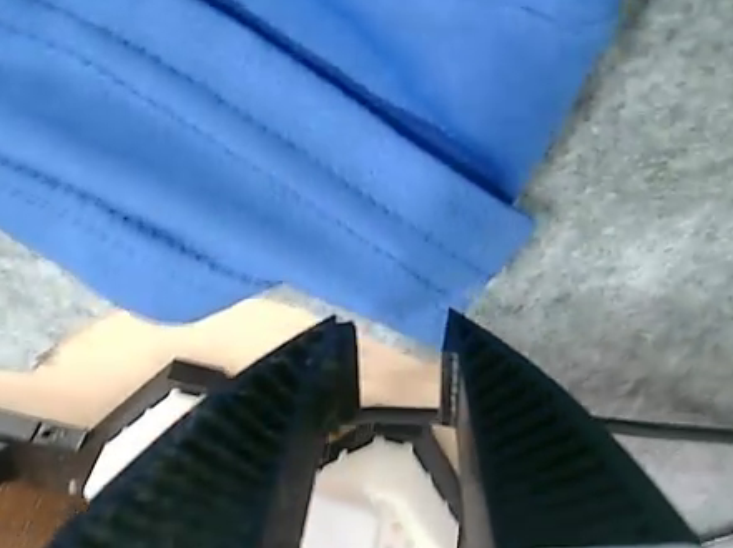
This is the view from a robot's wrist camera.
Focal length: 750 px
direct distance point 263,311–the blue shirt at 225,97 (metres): 0.062
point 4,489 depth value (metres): 0.263
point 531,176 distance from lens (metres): 0.127
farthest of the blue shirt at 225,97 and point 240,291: point 240,291
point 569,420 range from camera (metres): 0.104
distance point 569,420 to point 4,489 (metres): 0.223
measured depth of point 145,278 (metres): 0.148
